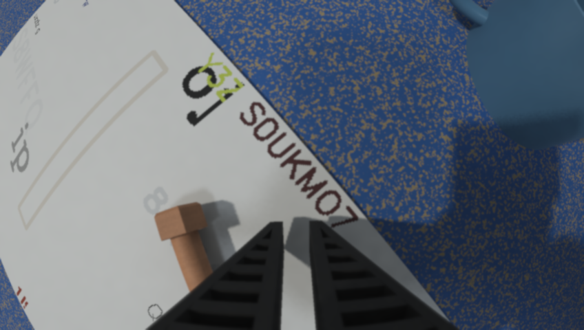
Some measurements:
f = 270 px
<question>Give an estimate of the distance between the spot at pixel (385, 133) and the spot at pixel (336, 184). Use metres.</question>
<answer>0.032 m</answer>
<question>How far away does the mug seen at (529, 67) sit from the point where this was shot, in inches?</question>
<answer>3.0 in</answer>
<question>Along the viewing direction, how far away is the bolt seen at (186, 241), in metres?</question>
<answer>0.092 m</answer>
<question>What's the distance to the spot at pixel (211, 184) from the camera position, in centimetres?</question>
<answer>10.9 cm</answer>
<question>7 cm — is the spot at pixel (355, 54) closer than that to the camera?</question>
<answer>nope</answer>
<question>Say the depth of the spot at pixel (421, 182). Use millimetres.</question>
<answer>110 mm</answer>
